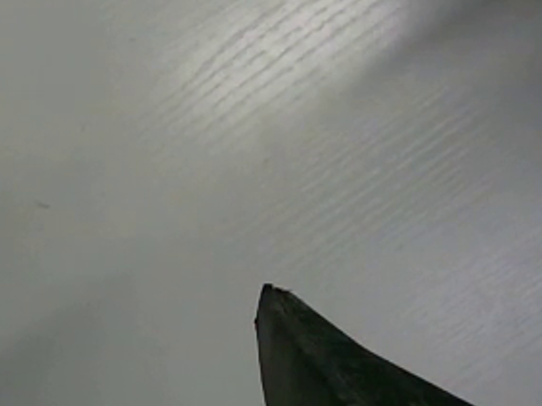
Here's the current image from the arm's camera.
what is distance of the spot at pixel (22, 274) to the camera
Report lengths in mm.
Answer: 281 mm
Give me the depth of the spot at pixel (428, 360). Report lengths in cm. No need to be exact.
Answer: 32 cm
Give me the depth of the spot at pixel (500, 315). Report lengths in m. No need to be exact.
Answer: 0.32 m
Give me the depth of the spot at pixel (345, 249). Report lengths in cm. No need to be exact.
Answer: 31 cm
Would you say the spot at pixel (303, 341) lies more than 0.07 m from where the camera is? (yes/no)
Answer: Yes
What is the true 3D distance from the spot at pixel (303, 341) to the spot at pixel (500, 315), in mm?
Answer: 225 mm
